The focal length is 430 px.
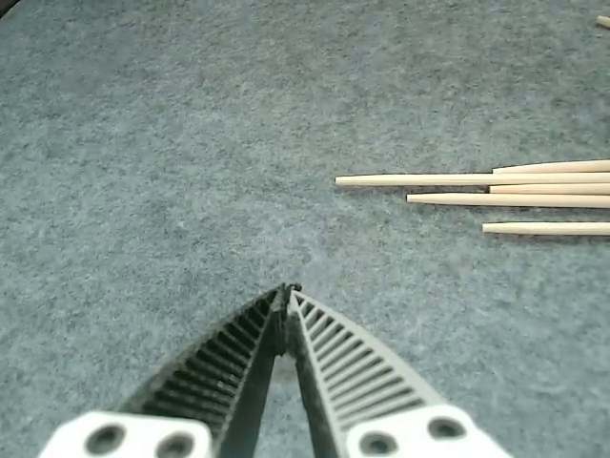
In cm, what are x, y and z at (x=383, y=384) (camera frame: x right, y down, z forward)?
(1.8, 3.4, 9.2)

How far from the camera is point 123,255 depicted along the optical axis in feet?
0.731

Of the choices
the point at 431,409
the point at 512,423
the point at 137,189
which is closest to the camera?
the point at 431,409

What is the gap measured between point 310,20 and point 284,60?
1.71 inches

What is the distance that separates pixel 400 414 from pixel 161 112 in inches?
9.71

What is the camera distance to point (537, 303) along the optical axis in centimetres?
18.6

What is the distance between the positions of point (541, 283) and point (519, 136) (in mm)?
84

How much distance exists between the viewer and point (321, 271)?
204 mm

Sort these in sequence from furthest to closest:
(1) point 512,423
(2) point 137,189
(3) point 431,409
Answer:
(2) point 137,189
(1) point 512,423
(3) point 431,409

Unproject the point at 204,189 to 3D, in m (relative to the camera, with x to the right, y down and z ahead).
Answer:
(-0.051, -0.019, 0.239)

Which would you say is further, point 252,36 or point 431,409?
point 252,36

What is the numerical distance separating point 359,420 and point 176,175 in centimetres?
19.4

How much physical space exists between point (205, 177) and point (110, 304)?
0.082 meters

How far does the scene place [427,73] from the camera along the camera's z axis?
26.4 centimetres

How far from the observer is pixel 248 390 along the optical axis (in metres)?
0.098

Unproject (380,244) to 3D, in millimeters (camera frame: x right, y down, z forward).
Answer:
(41, 10, 208)

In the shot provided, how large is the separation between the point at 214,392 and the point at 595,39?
0.303 metres

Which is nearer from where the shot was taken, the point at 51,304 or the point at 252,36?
the point at 51,304

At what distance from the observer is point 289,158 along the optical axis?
24.2 centimetres

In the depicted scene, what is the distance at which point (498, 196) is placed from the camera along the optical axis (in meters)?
0.207

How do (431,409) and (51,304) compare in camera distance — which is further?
(51,304)

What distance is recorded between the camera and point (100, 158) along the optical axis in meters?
0.262

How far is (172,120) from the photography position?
27.0 centimetres
